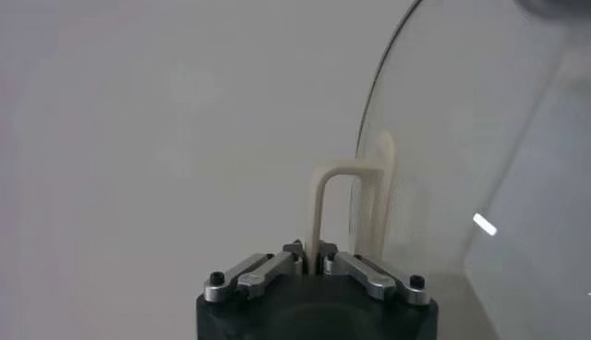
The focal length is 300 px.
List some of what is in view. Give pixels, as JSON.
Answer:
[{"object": "handle", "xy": [343, 208]}]

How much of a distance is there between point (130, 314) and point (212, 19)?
68.0cm

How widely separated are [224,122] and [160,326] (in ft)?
1.745

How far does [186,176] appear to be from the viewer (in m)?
0.601

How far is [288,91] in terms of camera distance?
1.732 ft

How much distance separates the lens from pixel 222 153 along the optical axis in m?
0.573

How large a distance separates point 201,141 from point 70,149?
0.931 feet

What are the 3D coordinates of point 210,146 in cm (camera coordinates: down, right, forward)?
(-4.6, -16.3, 56.9)

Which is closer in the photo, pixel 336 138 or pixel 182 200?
pixel 336 138

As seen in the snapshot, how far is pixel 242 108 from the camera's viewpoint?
0.543 m

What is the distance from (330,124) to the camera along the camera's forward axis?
0.536 meters

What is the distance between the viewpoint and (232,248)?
66.0 cm

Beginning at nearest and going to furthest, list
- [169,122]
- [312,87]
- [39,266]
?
[312,87] → [169,122] → [39,266]

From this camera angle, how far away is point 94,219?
657 millimetres

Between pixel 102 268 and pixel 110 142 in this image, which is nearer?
pixel 110 142

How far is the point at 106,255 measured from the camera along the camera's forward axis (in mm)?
677

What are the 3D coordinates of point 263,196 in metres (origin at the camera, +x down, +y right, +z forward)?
(0.050, -0.066, 0.606)

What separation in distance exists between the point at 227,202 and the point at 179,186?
0.335 ft
